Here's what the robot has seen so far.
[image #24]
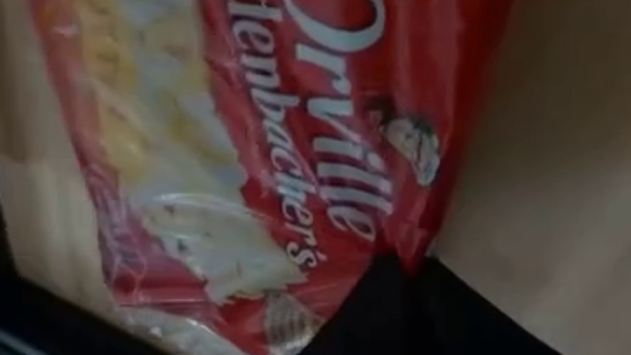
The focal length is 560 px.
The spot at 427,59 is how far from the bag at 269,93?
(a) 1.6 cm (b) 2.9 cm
b
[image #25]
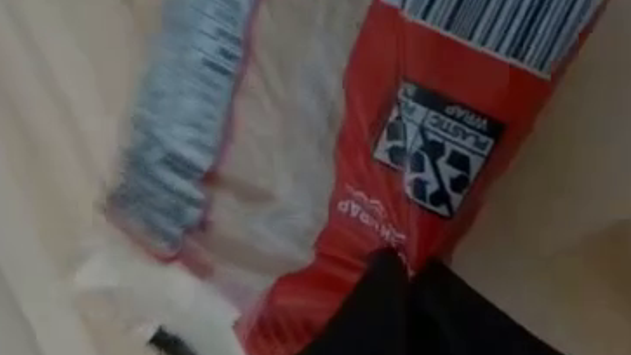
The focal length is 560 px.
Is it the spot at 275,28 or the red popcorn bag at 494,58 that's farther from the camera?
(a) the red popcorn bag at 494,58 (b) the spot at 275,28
b
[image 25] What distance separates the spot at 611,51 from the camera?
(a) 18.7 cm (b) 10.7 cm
b
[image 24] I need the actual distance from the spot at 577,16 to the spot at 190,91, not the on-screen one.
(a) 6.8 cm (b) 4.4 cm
a
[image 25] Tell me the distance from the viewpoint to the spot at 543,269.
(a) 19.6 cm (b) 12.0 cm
b
